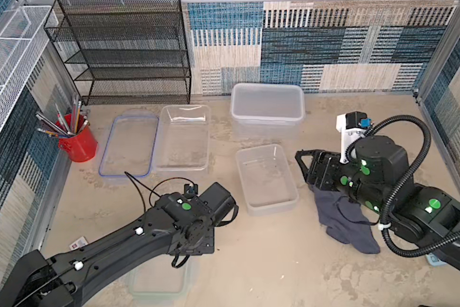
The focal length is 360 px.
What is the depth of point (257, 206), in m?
0.913
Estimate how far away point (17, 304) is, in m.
0.431
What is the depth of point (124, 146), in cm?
111.1
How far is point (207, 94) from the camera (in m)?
1.262
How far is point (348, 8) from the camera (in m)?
1.027
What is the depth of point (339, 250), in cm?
89.4
